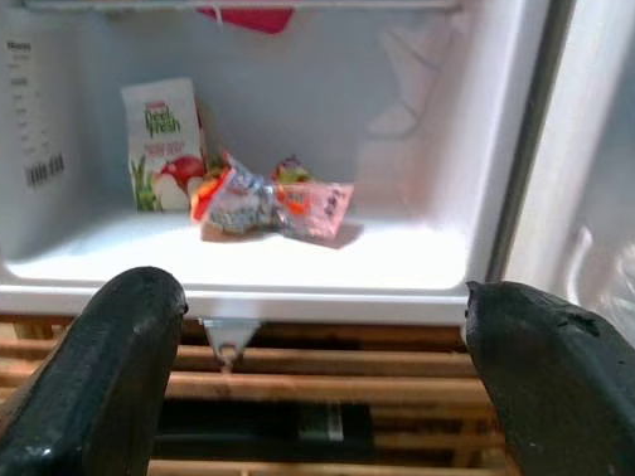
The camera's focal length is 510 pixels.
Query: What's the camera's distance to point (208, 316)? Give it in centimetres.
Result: 39.8 cm
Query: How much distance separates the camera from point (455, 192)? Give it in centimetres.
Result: 41.5 cm
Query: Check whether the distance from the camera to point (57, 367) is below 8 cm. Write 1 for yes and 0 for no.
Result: 1
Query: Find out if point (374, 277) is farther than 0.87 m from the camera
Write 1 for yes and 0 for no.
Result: 0
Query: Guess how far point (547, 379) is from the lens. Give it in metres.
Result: 0.077 m
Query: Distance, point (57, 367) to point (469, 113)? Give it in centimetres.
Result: 37.1 cm
